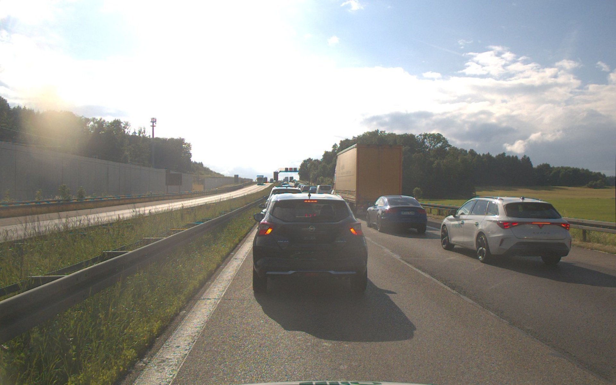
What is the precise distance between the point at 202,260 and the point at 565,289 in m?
6.29

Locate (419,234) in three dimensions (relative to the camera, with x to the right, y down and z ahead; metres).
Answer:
(3.94, 1.58, 19.19)

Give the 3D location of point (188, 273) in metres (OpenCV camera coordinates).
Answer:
(-2.03, 1.31, 8.42)

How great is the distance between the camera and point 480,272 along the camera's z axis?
391 inches

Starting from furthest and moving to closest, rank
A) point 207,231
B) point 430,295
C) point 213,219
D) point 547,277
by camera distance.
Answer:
point 213,219, point 207,231, point 547,277, point 430,295

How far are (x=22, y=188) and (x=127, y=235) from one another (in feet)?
151

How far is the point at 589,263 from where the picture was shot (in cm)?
1174

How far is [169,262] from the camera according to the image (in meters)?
8.50

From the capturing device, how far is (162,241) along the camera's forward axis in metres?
8.62

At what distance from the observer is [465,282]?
8858mm

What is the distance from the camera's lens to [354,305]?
7.09 m

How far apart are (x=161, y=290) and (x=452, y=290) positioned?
437 centimetres

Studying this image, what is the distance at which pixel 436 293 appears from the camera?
7794mm

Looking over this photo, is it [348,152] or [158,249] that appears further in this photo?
[348,152]

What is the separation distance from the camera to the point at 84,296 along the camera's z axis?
494 centimetres

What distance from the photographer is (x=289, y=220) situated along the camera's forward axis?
7487 millimetres

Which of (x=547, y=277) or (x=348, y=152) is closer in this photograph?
(x=547, y=277)

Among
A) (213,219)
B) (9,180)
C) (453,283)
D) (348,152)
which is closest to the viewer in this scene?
(453,283)

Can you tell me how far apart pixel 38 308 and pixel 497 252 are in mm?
9342

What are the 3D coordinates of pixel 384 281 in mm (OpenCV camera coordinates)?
(1196, 1475, 8665)

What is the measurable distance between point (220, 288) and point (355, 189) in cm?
2099

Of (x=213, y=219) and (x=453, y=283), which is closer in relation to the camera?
(x=453, y=283)

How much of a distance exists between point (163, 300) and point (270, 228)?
183cm
